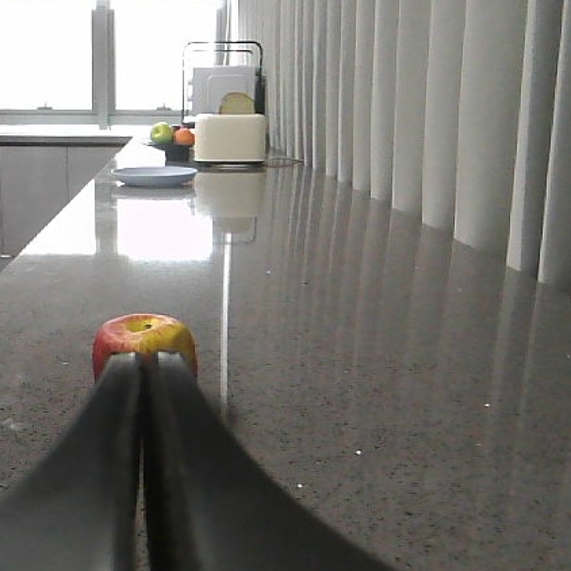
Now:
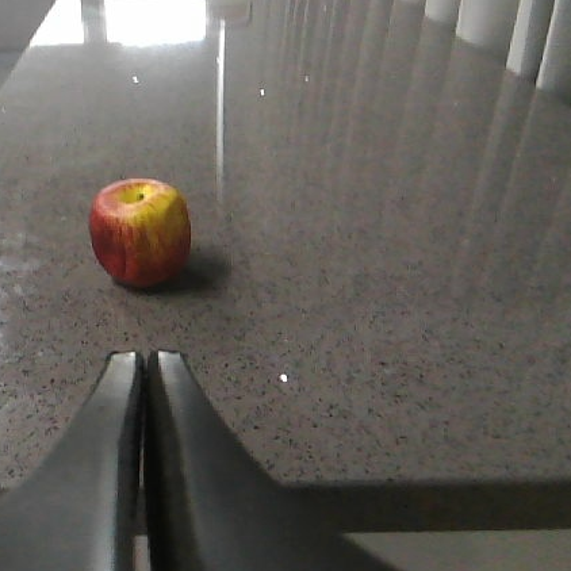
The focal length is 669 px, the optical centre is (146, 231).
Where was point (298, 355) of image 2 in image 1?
[314, 500]
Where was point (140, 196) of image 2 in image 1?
[147, 326]
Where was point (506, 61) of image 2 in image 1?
[506, 260]
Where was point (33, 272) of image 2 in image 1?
[28, 409]
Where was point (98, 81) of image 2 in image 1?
[109, 258]
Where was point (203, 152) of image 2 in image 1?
[210, 316]
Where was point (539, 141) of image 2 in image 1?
[549, 324]
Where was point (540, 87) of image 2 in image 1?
[542, 281]
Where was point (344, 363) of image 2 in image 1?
[365, 511]
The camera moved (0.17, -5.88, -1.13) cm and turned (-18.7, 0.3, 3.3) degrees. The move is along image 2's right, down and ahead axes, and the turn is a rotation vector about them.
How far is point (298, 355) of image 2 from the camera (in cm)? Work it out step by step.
In image 1: (314, 500)
Lens distortion: small
Corrected for the turn = (314, 500) rotated by (18.7, -0.3, -3.3) degrees = (307, 259)
Parallax in y = 259 − 355 = -96 px
Pixels from centre = 259 − 231 = 28 px
Depth = (focal length × move down − pixels from centre × move ahead) ÷ parallax = (669 × (-5.88) − 28 × (-1.13)) ÷ (-96) = (-3933.72 − (-31.64)) ÷ (-96) = -3902.08 ÷ (-96) = 40.6 cm
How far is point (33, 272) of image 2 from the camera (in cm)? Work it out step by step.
In image 1: (28, 409)
Lens distortion: small
Corrected for the turn = (28, 409) rotated by (18.7, -0.3, -3.3) degrees = (32, 193)
Parallax in y = 193 − 272 = -79 px
Pixels from centre = 193 − 231 = -38 px
Depth = (focal length × move down − pixels from centre × move ahead) ÷ parallax = (669 × (-5.88) − (-38) × (-1.13)) ÷ (-79) = (-3933.72 − 42.94) ÷ (-79) = -3976.66 ÷ (-79) = 50.3 cm
